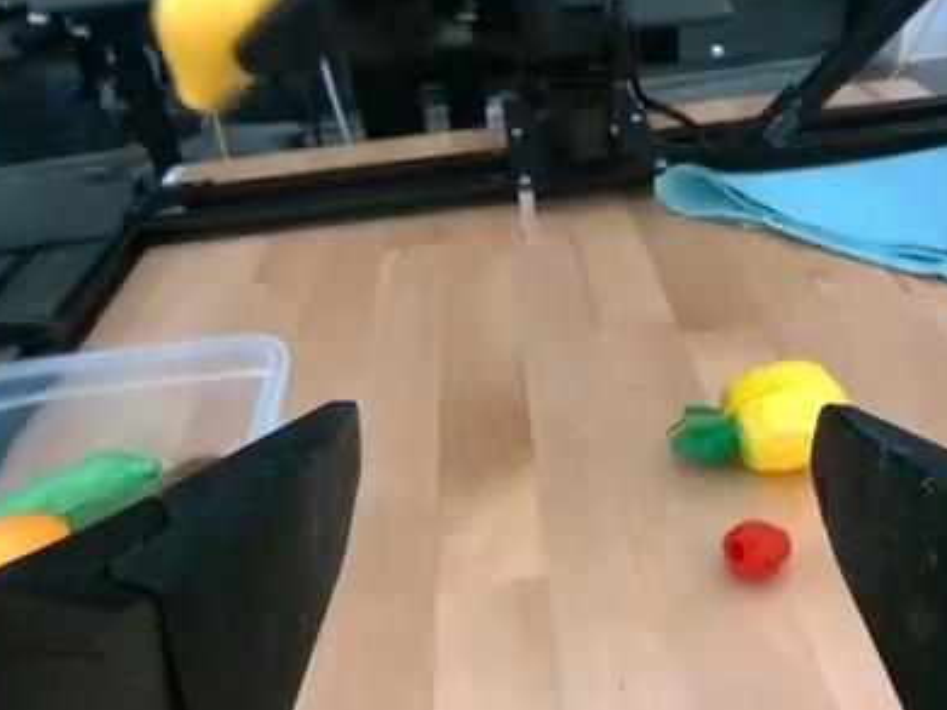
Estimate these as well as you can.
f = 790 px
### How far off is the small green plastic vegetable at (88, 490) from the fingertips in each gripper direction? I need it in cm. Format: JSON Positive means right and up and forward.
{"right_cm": -20.6, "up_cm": -14.6, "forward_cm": 20.5}

